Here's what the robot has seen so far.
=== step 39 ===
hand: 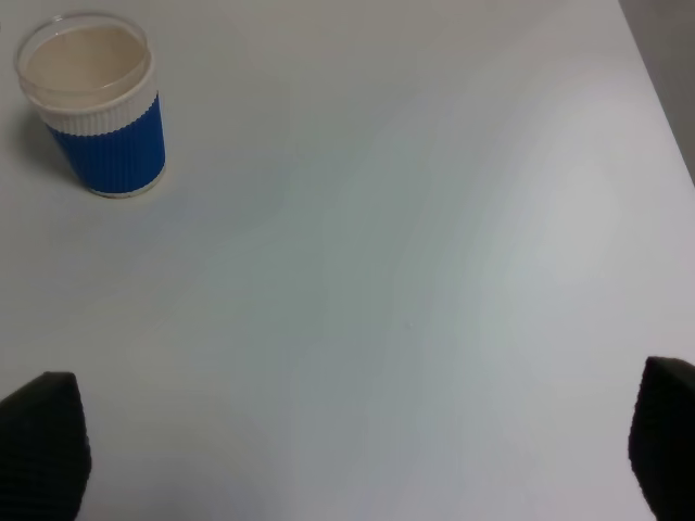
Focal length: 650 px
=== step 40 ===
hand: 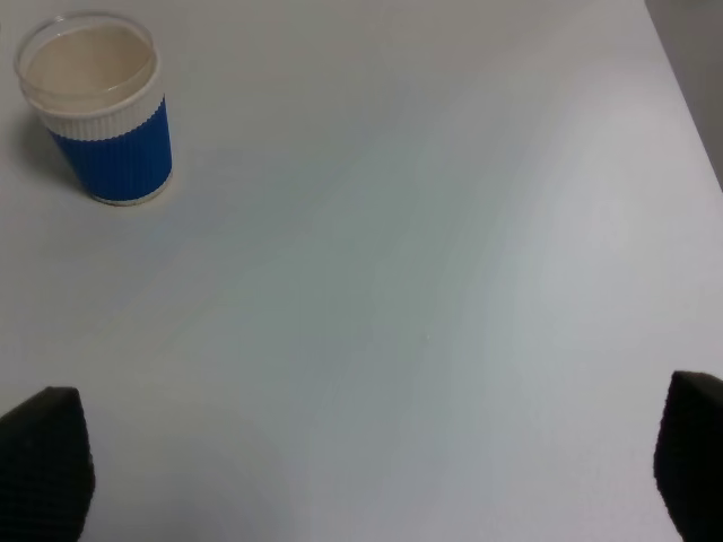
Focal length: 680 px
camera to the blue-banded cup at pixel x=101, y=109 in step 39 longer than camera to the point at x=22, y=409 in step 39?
yes
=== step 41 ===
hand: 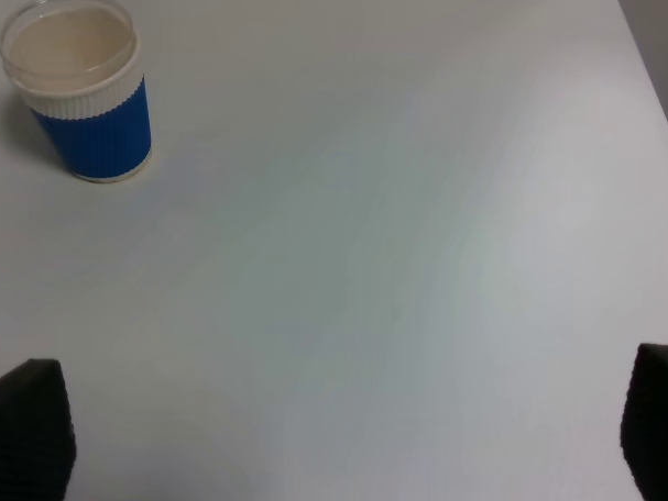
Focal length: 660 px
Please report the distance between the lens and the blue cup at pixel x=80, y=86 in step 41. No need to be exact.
0.36m
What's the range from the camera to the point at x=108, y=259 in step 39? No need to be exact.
0.40m
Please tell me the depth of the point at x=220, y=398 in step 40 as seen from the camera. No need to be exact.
0.36m
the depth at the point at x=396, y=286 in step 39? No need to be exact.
0.40m
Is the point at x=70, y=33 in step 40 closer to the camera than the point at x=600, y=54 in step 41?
yes
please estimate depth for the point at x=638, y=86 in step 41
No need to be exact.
0.52m
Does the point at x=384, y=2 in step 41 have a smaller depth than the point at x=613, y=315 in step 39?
no
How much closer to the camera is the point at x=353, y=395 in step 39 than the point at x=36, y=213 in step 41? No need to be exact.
0.06m
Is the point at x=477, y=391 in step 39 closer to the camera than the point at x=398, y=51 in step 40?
yes
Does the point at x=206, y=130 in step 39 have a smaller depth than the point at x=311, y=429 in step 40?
no
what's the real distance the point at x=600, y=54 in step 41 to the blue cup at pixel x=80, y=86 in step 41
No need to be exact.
0.40m
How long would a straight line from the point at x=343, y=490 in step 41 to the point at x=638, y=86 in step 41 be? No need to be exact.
0.38m
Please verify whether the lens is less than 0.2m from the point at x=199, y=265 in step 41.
no
